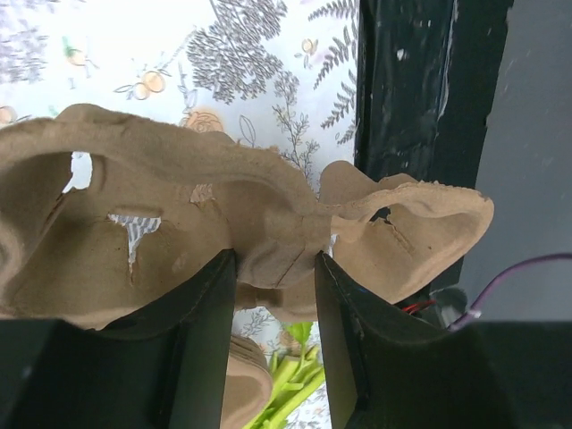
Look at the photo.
(1) How far from the camera would you say the surface at (218, 325) is?
Solution: 4.0 in or so.
(2) Report the depth value at the surface at (224, 113).
Solution: Around 9.2 in.
(3) For the surface at (267, 329) and the surface at (550, 377), how much farther from the camera is the first?
Solution: Estimated 11.8 in.
(4) Which is farther out, the surface at (147, 70) or the surface at (460, 175)?
Solution: The surface at (460, 175), I'd say.
(5) Guess how far the surface at (484, 172) is from the lens.
Solution: That's 13.1 in.
(6) Kindly provide the distance between the surface at (484, 172) and the surface at (550, 377).
Solution: Best guess: 13.9 in.
